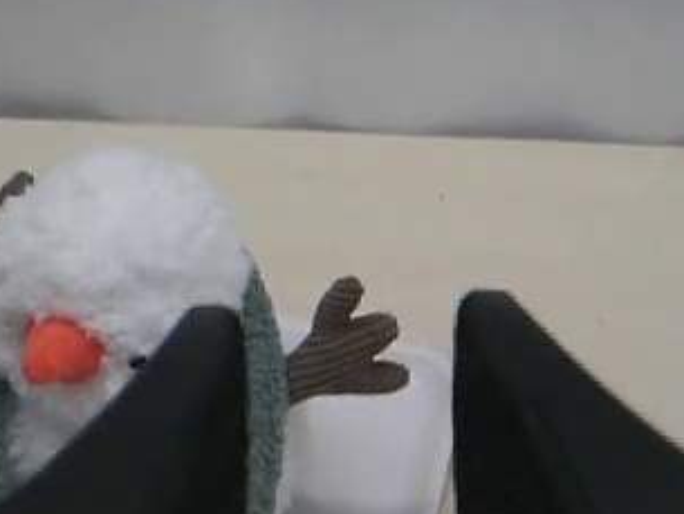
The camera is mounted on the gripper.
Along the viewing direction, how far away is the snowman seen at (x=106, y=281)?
Around 0.390 m
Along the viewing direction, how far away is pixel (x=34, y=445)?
Around 0.441 m
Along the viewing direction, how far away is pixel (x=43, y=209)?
Around 0.400 m
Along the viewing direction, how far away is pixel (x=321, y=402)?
Around 0.573 m
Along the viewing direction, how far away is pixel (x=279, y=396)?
Around 0.439 m
